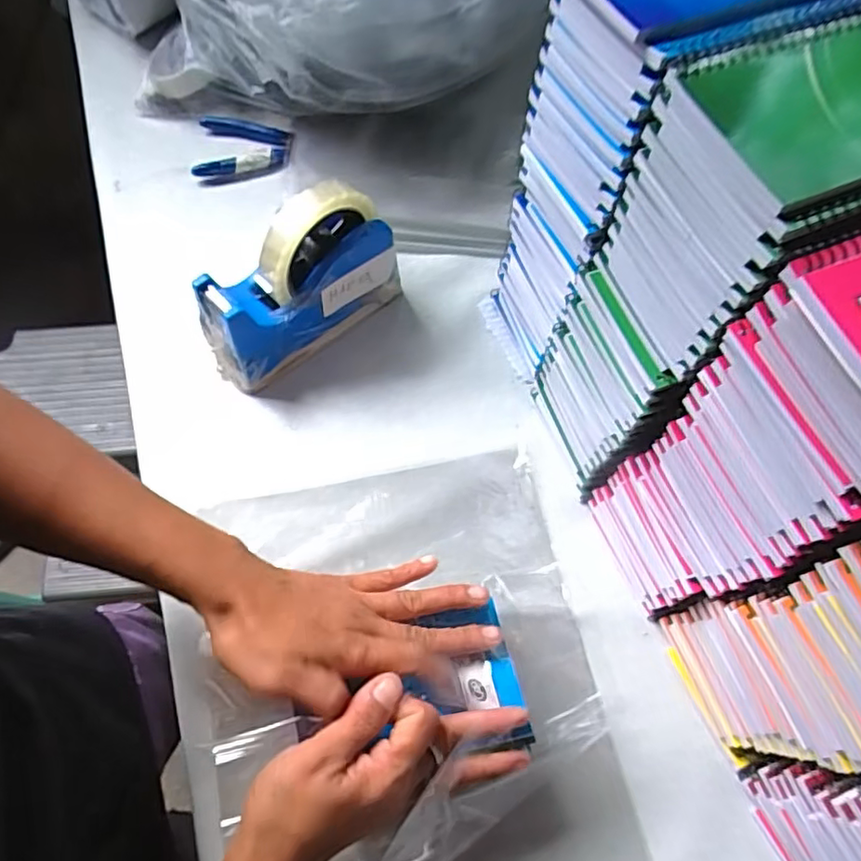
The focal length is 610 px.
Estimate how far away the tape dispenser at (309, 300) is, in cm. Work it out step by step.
Endpoints: (210, 349), (390, 227)
Physical size ≈ 16.5 cm
Size in pixels = √((390 - 210)² + (349 - 227)²) = 217 px
Depth = focal length × physical size / size in pixels = 610 × 16.5 / 217 = 46.4 cm
